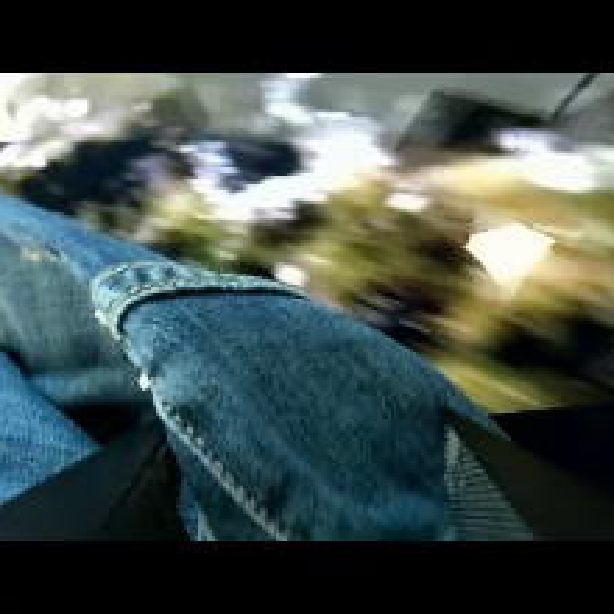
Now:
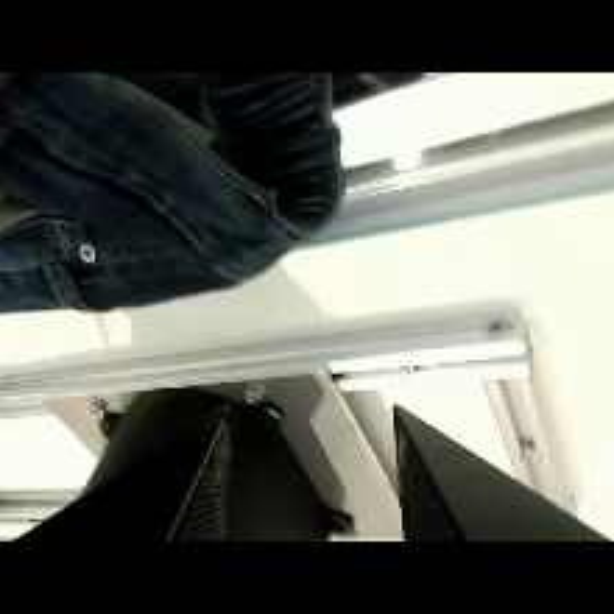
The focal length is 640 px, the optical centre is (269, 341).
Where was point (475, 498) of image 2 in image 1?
on the gripper
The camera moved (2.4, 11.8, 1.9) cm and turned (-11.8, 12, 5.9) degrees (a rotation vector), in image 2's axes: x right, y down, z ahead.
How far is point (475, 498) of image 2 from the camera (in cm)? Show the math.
Match in image 1: it moves with the camera, so can't triangulate
Estimated depth ~ 12.4 cm
